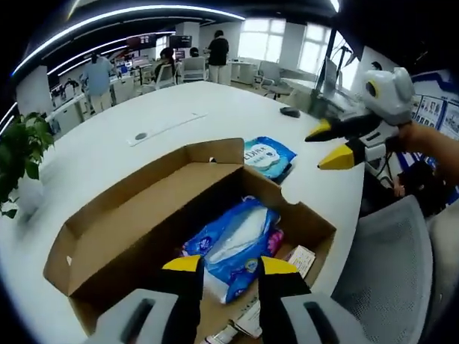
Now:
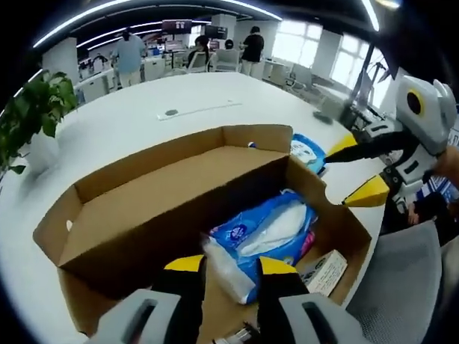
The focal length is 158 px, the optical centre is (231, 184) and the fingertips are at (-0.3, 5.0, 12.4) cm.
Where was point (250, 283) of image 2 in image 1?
[225, 285]
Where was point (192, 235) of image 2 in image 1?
[168, 251]
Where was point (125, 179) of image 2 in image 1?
[108, 211]
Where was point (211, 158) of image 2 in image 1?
[179, 178]
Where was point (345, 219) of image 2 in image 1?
[305, 215]
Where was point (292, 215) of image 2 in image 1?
[254, 219]
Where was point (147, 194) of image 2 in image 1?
[127, 222]
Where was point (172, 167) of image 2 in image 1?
[146, 192]
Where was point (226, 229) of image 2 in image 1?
[196, 242]
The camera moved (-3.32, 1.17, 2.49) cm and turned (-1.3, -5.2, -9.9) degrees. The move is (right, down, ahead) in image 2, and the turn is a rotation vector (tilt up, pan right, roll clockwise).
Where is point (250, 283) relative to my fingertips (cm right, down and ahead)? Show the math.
In image 1: (225, 285)
Lens distortion: too large to triangulate
Estimated depth ≈ 13.4 cm
Right of the camera ≈ 1.9 cm
Down from the camera ≈ 9.8 cm
From the fingertips = (right, down, depth) − fingertips = (1.9, 9.8, 13.4) − (-0.3, 5.0, 12.4) = (2.2, 4.8, 1.0) cm
Between the fingers? no
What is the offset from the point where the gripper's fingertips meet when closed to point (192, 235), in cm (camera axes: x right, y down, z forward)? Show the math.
In image 1: (168, 251)
Lens distortion: too large to triangulate
Estimated depth ≈ 15.2 cm
Right of the camera ≈ -4.0 cm
Down from the camera ≈ 5.2 cm
From the fingertips = (right, down, depth) − fingertips = (-4.0, 5.2, 15.2) − (-0.3, 5.0, 12.4) = (-3.7, 0.2, 2.8) cm
Between the fingers? no
